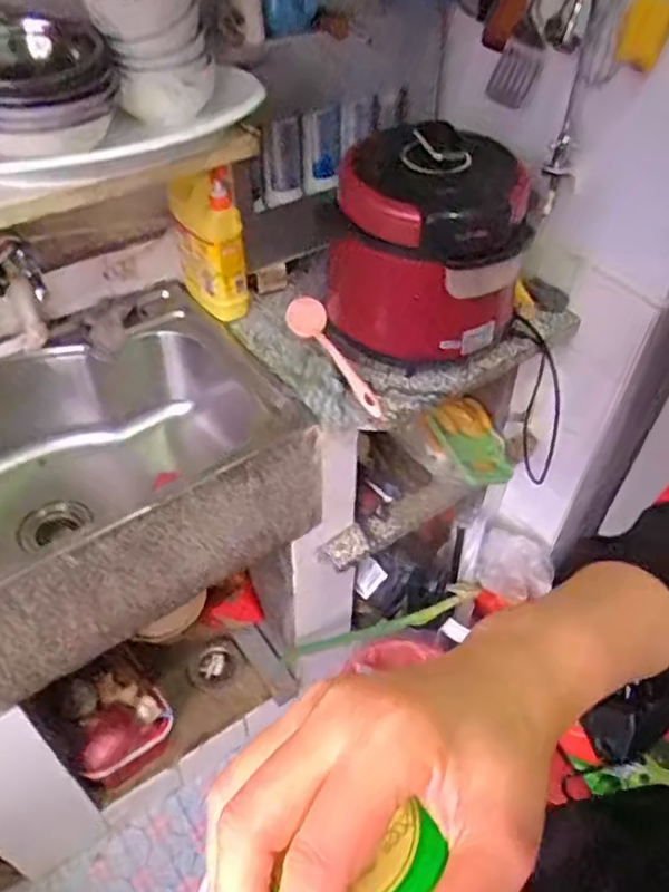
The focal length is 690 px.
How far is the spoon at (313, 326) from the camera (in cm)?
100.7
